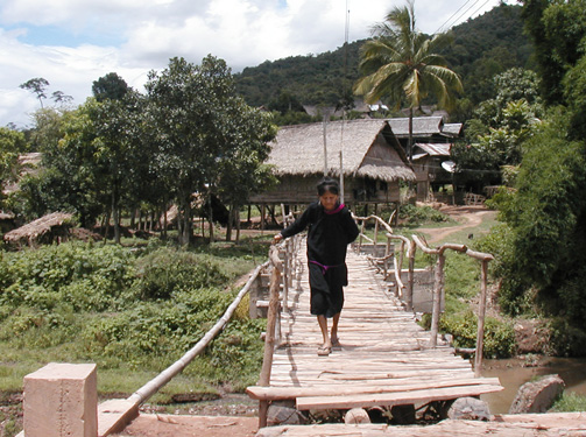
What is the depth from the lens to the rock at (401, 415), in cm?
398.2
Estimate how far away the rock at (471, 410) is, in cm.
321.1
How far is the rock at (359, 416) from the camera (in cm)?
311.9
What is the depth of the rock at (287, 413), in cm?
338.5
